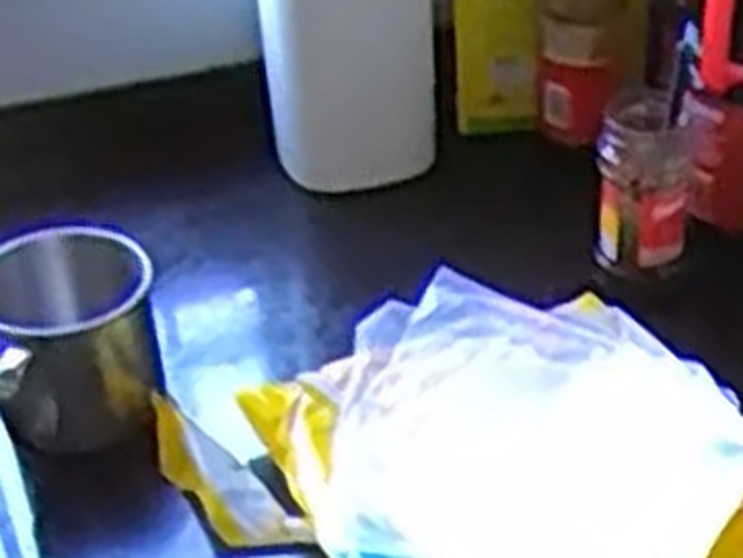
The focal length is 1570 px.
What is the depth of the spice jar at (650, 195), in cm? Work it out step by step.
Edges: (646, 91), (644, 275)
Actual span: about 12.3 cm
Span in pixels = sqrt((646 - 644)^2 + (275 - 91)^2) = 184 px
Depth = focal length * actual span / span in pixels = 1570 * 12.3 / 184 = 105.0 cm
